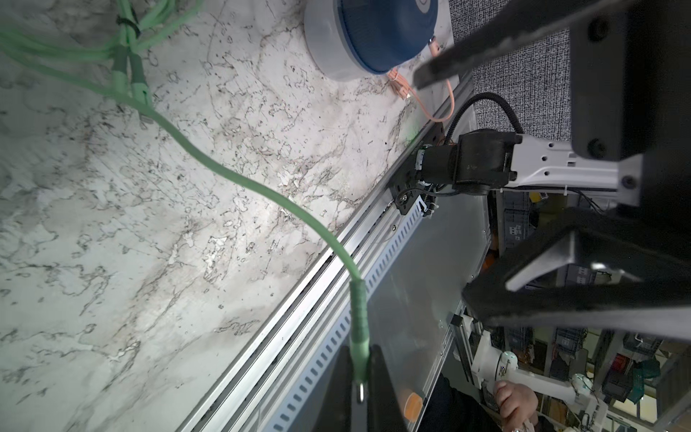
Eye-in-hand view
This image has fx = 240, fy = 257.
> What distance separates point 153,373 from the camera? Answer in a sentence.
Relative to the camera, point 153,373 sits at a depth of 19.1 centimetres.
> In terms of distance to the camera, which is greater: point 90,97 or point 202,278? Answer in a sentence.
For point 90,97 versus point 202,278, the deeper object is point 202,278.
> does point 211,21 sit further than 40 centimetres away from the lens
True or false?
False.
